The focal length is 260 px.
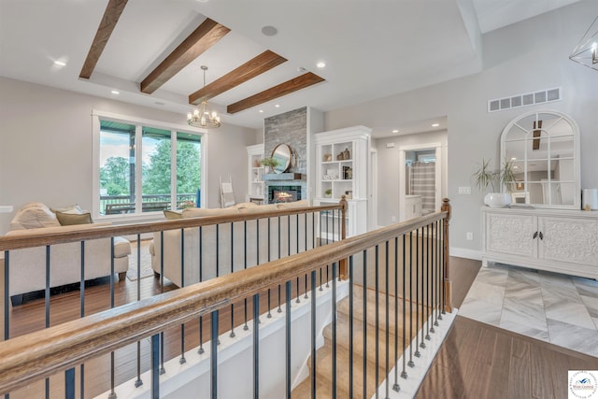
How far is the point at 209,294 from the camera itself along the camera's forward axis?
63cm

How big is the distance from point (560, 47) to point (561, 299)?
10.2 feet

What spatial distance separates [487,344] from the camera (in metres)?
1.95

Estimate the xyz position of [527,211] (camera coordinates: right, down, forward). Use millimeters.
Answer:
(2809, 149, 3238)

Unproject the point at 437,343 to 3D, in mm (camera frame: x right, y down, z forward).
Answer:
(1022, 1060, 1939)

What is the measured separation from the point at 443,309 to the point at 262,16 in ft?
10.8

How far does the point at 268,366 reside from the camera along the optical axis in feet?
6.98

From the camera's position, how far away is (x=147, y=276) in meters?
3.30

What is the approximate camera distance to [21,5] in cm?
253

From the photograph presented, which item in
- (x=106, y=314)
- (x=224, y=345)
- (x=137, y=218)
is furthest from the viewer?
(x=137, y=218)

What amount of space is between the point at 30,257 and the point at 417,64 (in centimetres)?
509

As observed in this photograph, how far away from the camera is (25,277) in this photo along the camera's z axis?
2.58 m

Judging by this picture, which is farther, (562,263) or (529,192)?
(529,192)

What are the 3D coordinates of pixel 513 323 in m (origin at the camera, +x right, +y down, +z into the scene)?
(1.78, 1.03, 2.19)

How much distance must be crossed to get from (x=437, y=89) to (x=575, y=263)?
298cm

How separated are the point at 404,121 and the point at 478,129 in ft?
3.86

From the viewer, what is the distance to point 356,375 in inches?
78.3

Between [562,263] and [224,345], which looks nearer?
[224,345]

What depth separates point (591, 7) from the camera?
3.20 meters

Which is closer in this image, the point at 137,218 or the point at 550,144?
the point at 550,144

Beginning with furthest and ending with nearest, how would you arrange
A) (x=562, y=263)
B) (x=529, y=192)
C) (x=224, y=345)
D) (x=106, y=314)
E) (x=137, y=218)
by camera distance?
(x=137, y=218)
(x=529, y=192)
(x=562, y=263)
(x=224, y=345)
(x=106, y=314)

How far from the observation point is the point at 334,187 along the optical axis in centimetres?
580

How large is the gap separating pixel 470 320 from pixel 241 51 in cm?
422
